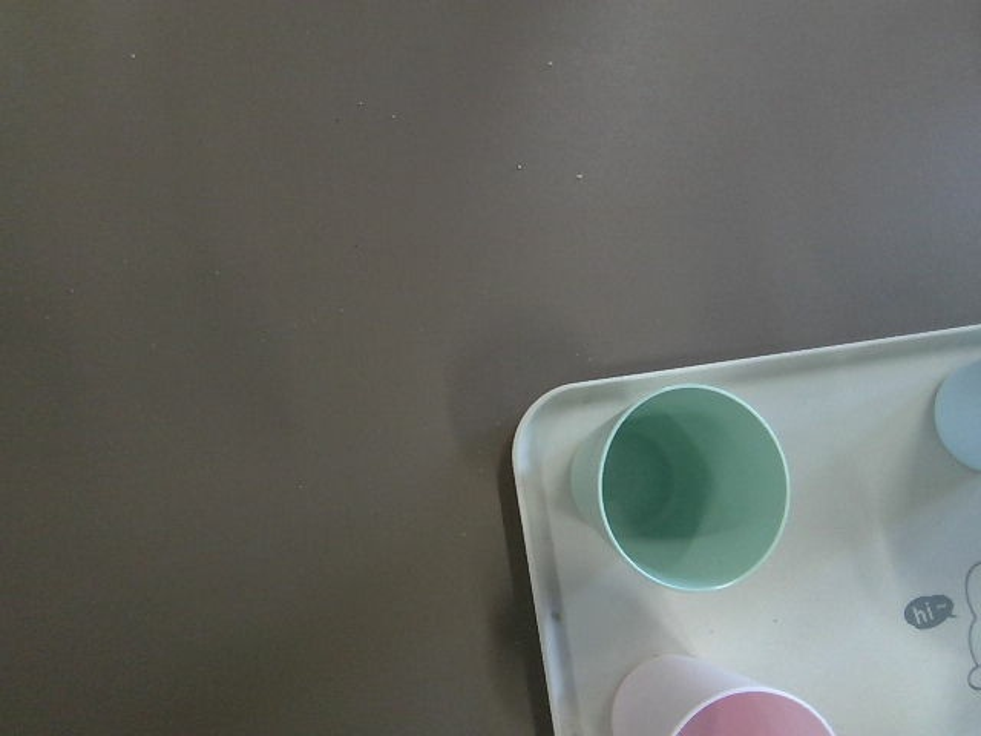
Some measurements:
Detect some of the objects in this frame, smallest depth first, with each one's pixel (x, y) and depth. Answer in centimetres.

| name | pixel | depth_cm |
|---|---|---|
| green cup | [688, 485] | 33.8 |
| white tray | [860, 612] | 36.0 |

